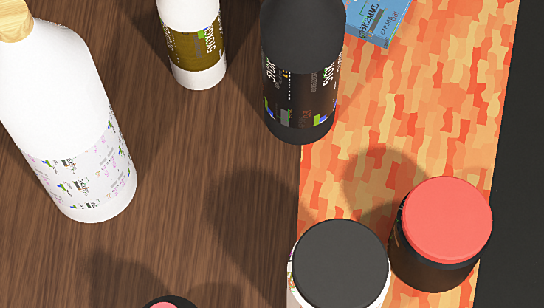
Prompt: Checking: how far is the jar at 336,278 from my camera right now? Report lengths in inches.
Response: Approximately 27.3 inches.

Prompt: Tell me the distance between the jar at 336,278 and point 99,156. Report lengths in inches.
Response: Approximately 9.3 inches.

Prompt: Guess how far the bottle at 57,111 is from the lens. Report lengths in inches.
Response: Approximately 26.2 inches.

